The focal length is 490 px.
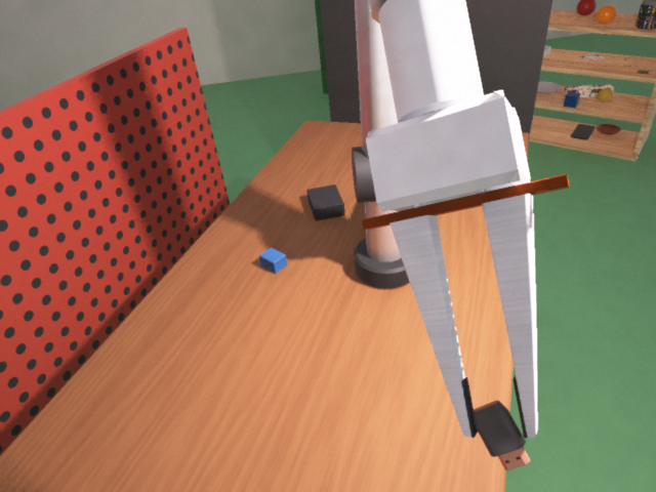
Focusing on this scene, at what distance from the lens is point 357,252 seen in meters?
0.70

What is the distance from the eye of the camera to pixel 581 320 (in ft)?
4.58

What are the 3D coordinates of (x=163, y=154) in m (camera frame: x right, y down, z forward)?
(-0.391, -0.218, 1.158)

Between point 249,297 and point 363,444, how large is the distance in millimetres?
279

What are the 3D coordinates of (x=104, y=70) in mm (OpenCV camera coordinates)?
(-440, -346, 958)

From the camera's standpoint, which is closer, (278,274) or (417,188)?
(417,188)

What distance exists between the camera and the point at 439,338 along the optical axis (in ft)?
0.88

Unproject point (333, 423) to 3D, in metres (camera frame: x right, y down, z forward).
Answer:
(0.006, 0.192, 0.526)

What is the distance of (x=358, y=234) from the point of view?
80.0 cm

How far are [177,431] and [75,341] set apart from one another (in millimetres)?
564

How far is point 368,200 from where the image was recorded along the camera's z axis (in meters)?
0.62

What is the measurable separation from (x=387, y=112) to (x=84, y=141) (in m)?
0.66

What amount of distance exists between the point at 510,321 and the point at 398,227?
0.08 metres

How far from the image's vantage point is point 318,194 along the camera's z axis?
2.835 ft

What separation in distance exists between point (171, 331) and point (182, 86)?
0.75 metres

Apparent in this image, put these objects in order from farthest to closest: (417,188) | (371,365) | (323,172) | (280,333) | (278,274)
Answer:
(323,172), (278,274), (280,333), (371,365), (417,188)

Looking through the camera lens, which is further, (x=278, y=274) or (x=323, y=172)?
(x=323, y=172)

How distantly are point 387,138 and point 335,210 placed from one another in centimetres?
57.6

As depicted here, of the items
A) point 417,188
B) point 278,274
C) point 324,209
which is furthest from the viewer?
point 324,209

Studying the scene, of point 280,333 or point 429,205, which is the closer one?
point 429,205

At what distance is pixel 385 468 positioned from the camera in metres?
0.48

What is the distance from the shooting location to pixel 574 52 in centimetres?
220.6

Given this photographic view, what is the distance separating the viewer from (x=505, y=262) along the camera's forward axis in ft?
0.82
